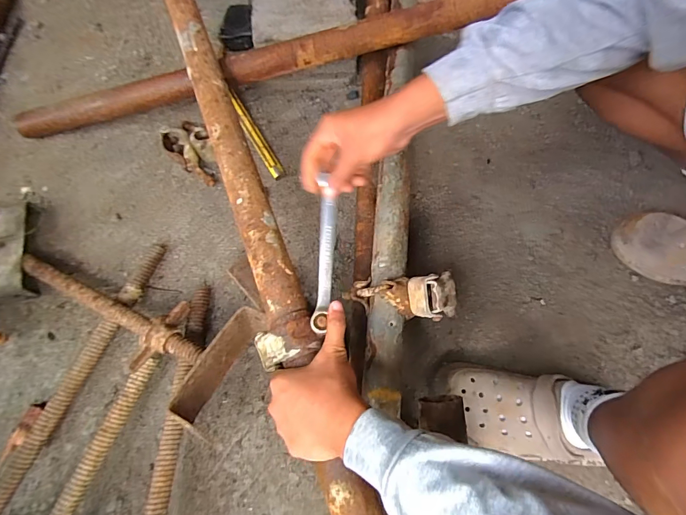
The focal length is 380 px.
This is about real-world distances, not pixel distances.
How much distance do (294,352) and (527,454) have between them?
35.5 centimetres

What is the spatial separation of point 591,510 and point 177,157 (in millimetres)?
705

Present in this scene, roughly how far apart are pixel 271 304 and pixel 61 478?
1.394 ft

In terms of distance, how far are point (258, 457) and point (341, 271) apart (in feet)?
0.990

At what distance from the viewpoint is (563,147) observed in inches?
27.11

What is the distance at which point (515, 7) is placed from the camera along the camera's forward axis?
1.108 feet

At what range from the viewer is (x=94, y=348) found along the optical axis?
1.837 ft

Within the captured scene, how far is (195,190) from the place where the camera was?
0.680 m

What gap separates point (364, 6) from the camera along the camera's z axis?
0.737 m

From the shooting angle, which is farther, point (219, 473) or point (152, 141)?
point (152, 141)

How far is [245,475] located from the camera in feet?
1.745

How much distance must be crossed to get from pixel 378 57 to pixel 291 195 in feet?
0.959

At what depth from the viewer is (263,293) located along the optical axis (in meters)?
0.441

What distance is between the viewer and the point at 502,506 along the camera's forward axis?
25.5 centimetres

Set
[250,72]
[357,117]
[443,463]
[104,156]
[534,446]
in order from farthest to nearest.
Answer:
1. [104,156]
2. [250,72]
3. [534,446]
4. [357,117]
5. [443,463]

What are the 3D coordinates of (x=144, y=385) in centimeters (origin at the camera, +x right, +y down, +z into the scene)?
(-28.7, 18.5, 54.4)

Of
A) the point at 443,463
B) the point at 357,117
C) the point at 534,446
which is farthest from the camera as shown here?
the point at 534,446

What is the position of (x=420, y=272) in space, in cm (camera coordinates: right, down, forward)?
(12.8, 2.4, 61.9)

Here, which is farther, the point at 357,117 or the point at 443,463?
the point at 357,117

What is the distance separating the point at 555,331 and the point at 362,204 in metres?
0.359

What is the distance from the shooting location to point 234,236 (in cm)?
64.7

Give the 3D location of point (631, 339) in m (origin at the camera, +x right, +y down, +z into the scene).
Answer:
(0.446, 0.128, 0.581)

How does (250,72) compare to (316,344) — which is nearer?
(316,344)
